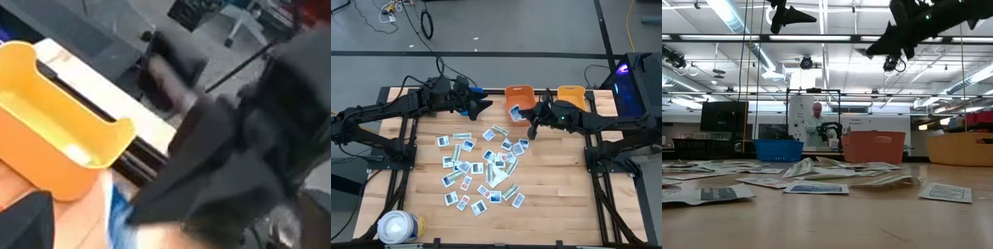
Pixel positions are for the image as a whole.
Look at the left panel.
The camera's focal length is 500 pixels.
Q: the depth at pixel <37, 234>?
Options: 8.9 cm | 4.2 cm | 1.9 cm | 19.2 cm
A: 8.9 cm
Q: distance camera pixel <146, 16>
Options: 627.3 cm | 94.5 cm | 333.8 cm | 177.7 cm
A: 333.8 cm
Q: What's the length of the vector from pixel <11, 153> to pixel <37, 234>?
Options: 50.0 cm | 11.7 cm | 19.0 cm | 30.8 cm
A: 50.0 cm
Q: Which of the two, pixel <68, 228> or pixel <148, 220>, is further from the camera?
Options: pixel <68, 228> | pixel <148, 220>
A: pixel <68, 228>
Q: What depth would a depth sensor at the camera report for pixel <11, 153>?
Options: 32.8 cm | 56.5 cm | 97.4 cm | 19.0 cm
A: 56.5 cm
Q: Give me the depth of pixel <222, 135>.
Options: 14.6 cm | 52.2 cm | 27.6 cm
A: 27.6 cm
